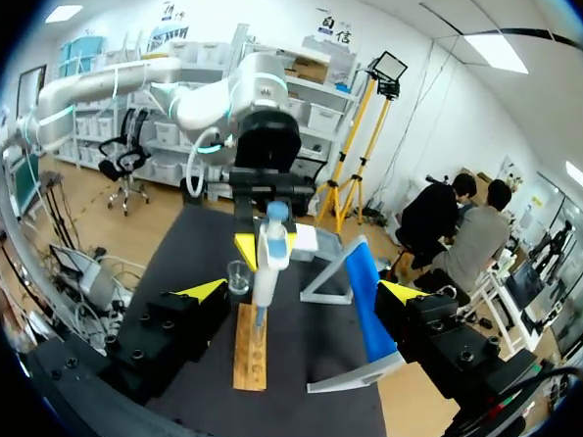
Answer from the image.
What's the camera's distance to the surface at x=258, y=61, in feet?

1.0

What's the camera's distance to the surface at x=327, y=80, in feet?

6.1

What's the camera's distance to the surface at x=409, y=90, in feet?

5.9

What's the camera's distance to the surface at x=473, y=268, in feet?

2.9

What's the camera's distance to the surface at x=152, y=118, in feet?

5.6

